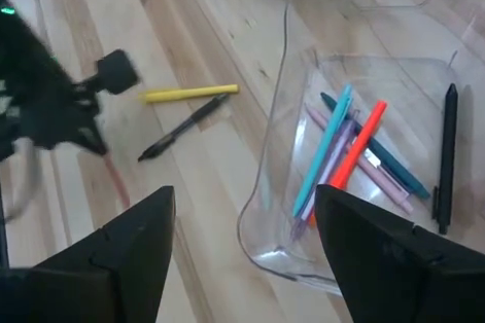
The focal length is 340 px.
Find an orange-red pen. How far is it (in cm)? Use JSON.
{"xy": [343, 172], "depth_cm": 32.6}
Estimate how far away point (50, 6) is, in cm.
61.3
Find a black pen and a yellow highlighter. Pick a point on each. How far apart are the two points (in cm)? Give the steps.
Black pen: pixel (153, 151), depth ≈ 42.3 cm
Yellow highlighter: pixel (172, 95), depth ≈ 44.0 cm
Offset across the image ≈ 7.7 cm
Depth offset = 44.0 − 42.3 = 1.7 cm
Total distance = √(offset across the image² + depth offset²) = √(7.7² + 1.7²) = 7.9 cm
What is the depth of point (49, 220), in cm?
44.8
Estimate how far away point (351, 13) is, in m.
0.395
